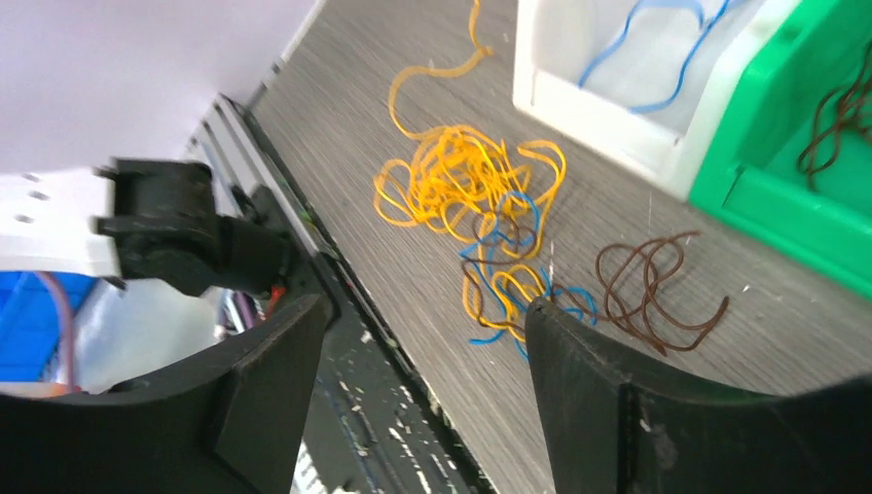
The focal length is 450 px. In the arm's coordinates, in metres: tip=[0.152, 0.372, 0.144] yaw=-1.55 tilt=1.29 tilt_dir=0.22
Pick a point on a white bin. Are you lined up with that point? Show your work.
White bin: pixel (655, 143)
Where the gripper would land if lowered straight down: (562, 350)
Error right in the image: about 0.072 m
Error up in the image: about 0.088 m
Image right, in the arm's axes = (cos(yaw), sin(yaw)) = (cos(-1.55), sin(-1.55)) = (0.021, -1.000)
Image up, in the arm's axes = (-sin(yaw), cos(yaw)) = (1.000, 0.021)
Move = error right * image right + error up * image up = 0.072 * (0.021, -1.000) + 0.088 * (1.000, 0.021) = (0.090, -0.070) m
Goal = tip + move = (0.152, 0.372) + (0.090, -0.070) = (0.242, 0.302) m
Distance to move = sqrt(0.090^2 + (-0.070)^2) = 0.114 m
Lined up (within 0.02 m)? 0.114 >= 0.02, so no
